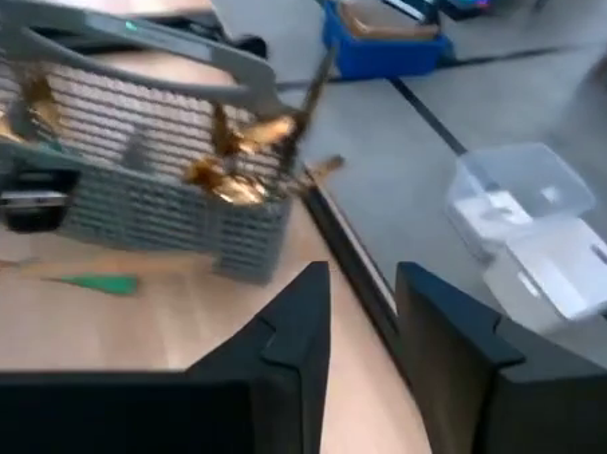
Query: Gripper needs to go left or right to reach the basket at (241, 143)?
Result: Left
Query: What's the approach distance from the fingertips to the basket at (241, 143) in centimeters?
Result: Approx. 27.2 cm
